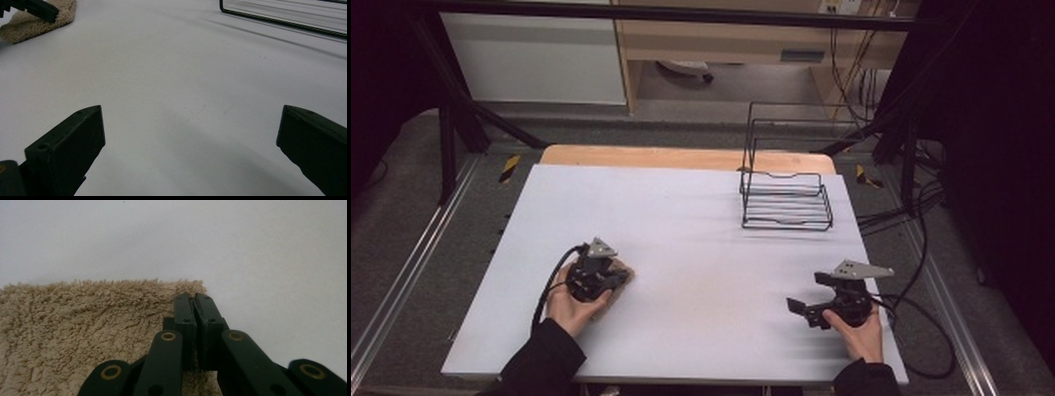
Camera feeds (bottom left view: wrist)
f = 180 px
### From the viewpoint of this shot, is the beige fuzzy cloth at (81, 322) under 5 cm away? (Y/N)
N.

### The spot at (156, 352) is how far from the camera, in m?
Approx. 0.061 m.

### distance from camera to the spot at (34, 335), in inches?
Approx. 3.4 in.

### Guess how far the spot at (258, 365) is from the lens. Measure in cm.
Approx. 5.5 cm.

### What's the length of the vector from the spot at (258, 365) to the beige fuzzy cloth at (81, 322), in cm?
Approx. 8.2 cm.

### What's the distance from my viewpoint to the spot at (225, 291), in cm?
Approx. 13.4 cm.

